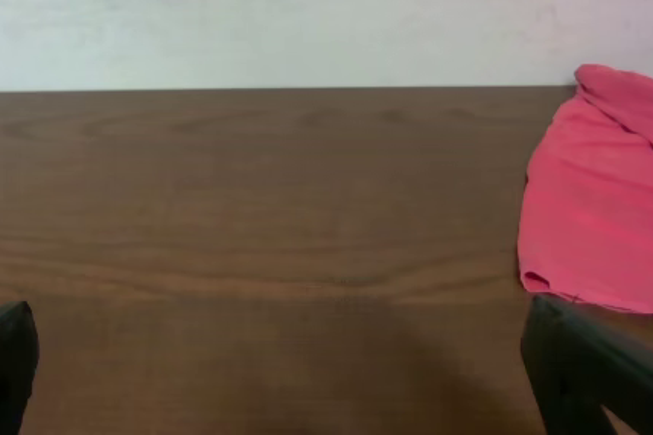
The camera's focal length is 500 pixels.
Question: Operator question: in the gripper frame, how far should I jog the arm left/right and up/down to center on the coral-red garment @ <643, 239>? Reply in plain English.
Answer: The in-plane displacement from the gripper axis to the coral-red garment @ <643, 239> amounts to 25.2 cm to the right and 12.0 cm down.

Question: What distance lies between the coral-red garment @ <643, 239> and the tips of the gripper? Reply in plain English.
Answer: The straight-line distance between the gripper tips and the coral-red garment @ <643, 239> is 35.2 cm.

